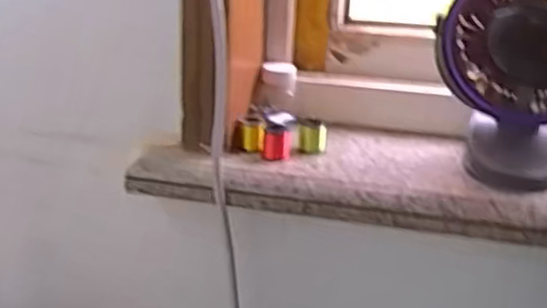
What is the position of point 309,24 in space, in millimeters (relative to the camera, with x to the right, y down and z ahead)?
(41, -152, 751)

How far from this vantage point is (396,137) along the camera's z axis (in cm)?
71.5

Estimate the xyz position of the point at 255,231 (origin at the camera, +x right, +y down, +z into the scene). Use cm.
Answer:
(-2.0, 7.7, 68.7)

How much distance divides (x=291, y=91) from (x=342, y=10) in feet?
0.42

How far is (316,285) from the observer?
72.5 cm

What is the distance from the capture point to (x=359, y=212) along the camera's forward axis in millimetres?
588

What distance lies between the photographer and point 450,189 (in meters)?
0.60

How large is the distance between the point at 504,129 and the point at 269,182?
0.772 feet

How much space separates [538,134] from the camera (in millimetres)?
630

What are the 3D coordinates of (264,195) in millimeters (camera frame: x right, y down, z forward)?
(-9, 36, 610)

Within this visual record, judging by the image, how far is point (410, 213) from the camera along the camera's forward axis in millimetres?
584

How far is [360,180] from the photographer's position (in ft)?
2.01

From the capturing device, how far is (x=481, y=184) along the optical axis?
0.61m

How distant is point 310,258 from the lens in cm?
71.3
